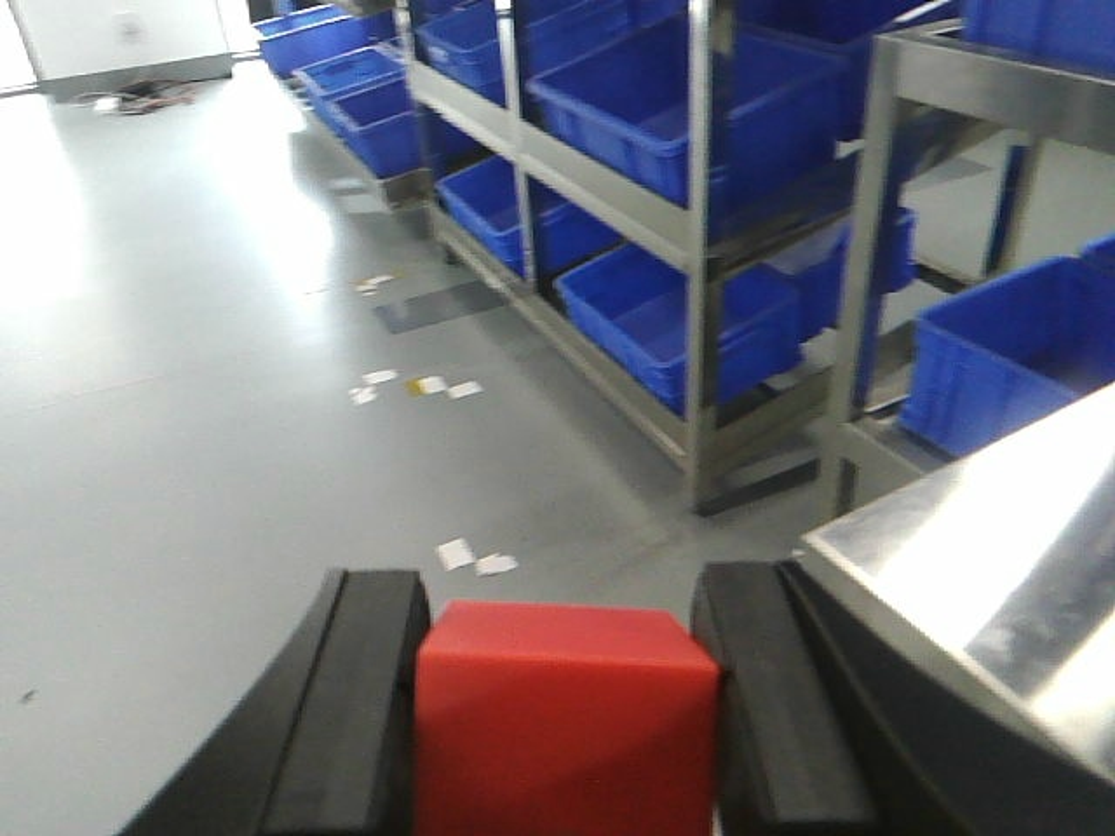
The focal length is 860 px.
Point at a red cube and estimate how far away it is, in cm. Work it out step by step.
Pixel: (567, 718)
Edge pixels: (416, 718), (712, 723)
Apparent span = sqrt((712 - 416)**2 + (723 - 718)**2) = 296 px
Actual span ~ 3.3 cm
Distance = focal length * actual span / apparent span = 860 * 3.3 / 296 = 9.6 cm
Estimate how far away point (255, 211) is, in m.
2.956
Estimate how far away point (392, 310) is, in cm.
230.9
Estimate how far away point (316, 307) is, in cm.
234.0
